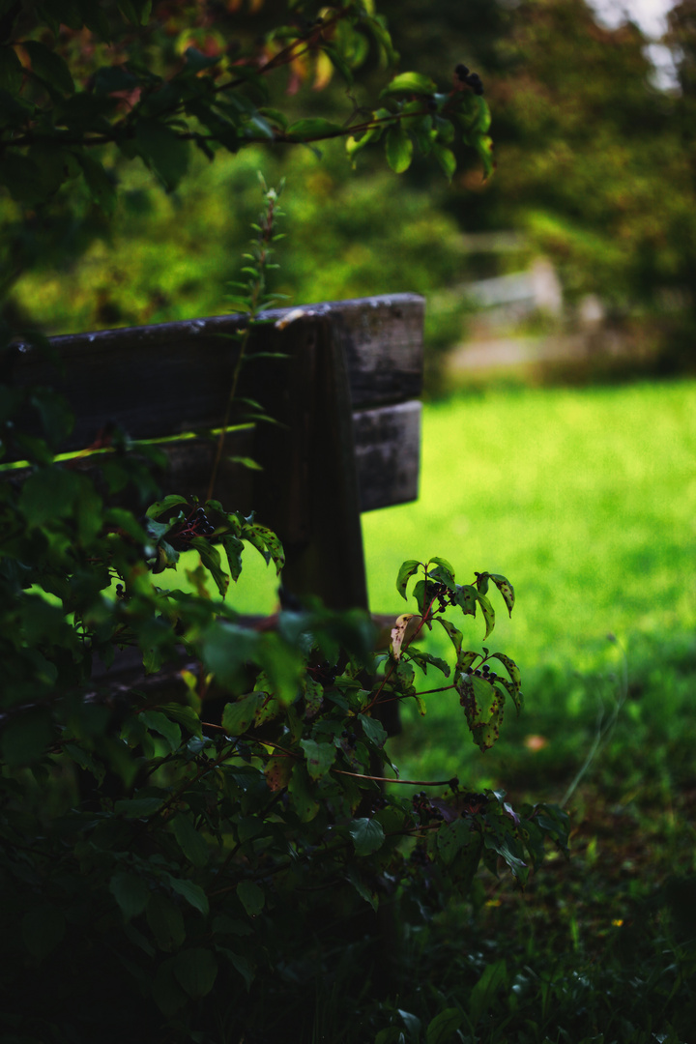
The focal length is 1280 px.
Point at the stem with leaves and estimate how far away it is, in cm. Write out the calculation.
Position in the image: (250, 300)
Endpoints: (210, 497), (281, 184)
Size in the image = sqrt((281 - 210)^2 + (497 - 184)^2) = 321 px
Physical size: about 41.1 cm
Depth = focal length * physical size / size in the image = 1280 * 41.1 / 321 = 163.9 cm
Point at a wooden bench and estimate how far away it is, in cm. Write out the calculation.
Position in the image: (299, 391)
Endpoints: (20, 353), (418, 459)
Size in the image = sqrt((418 - 20)^2 + (459 - 353)^2) = 412 px
Physical size: about 54.6 cm
Depth = focal length * physical size / size in the image = 1280 * 54.6 / 412 = 169.6 cm
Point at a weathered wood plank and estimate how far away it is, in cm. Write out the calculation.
Position in the image: (370, 452)
Endpoints: (166, 473), (419, 452)
Size in the image = sqrt((419 - 166)^2 + (473 - 452)^2) = 254 px
Physical size: about 36.6 cm
Depth = focal length * physical size / size in the image = 1280 * 36.6 / 254 = 184.4 cm
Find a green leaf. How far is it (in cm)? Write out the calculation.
Position in the image: (161, 152)
Endpoints: (143, 120), (180, 181)
Size in the image = sqrt((180 - 143)^2 + (181 - 120)^2) = 71 px
Physical size: about 6.4 cm
Depth = focal length * physical size / size in the image = 1280 * 6.4 / 71 = 115.4 cm
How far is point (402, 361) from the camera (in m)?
1.84
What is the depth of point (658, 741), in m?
2.45
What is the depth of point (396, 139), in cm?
142.4
